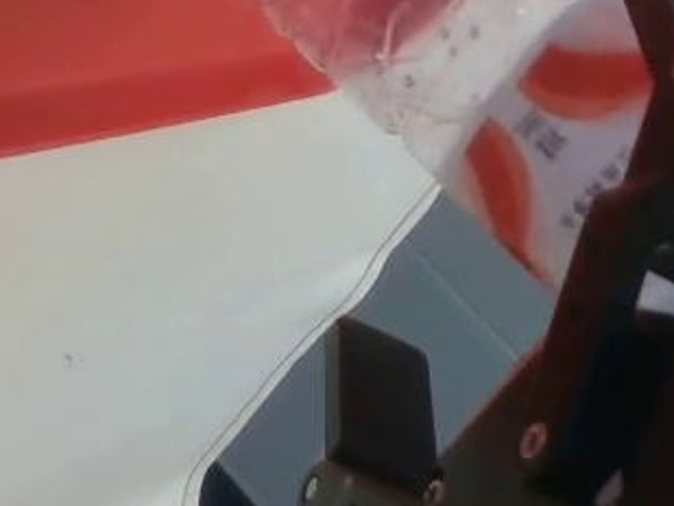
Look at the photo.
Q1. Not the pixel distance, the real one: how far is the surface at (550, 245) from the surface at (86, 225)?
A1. 22.9 cm

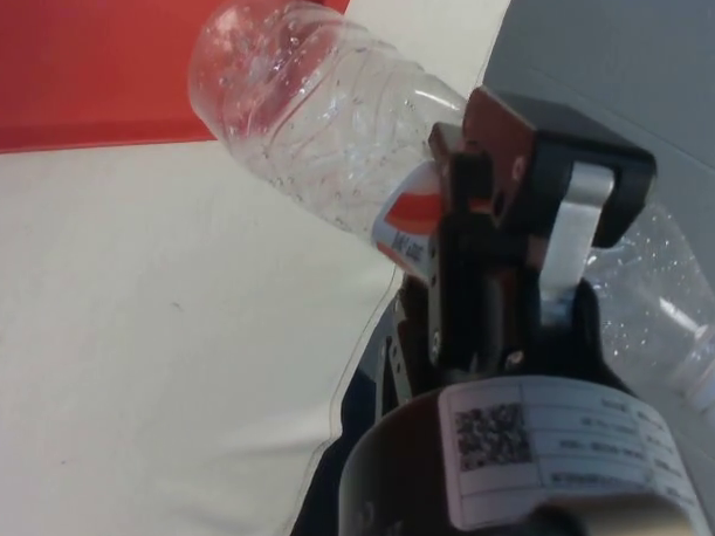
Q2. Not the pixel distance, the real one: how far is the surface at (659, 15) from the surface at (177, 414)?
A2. 85.2 cm

